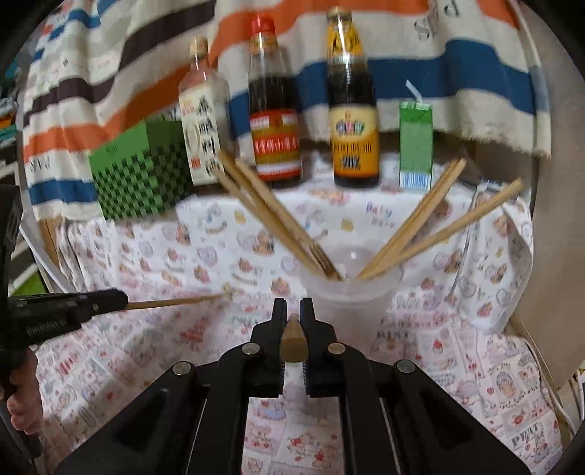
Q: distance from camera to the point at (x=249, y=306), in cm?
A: 30.8
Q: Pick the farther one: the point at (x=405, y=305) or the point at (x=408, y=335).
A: point at (x=405, y=305)
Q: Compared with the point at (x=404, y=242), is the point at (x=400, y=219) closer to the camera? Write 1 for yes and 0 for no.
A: 0
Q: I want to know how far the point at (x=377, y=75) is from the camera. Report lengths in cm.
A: 21.9
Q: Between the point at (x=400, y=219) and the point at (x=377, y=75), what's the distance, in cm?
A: 19.9
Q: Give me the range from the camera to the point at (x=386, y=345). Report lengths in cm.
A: 22.0
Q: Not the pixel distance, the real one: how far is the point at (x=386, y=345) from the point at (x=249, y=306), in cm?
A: 19.0
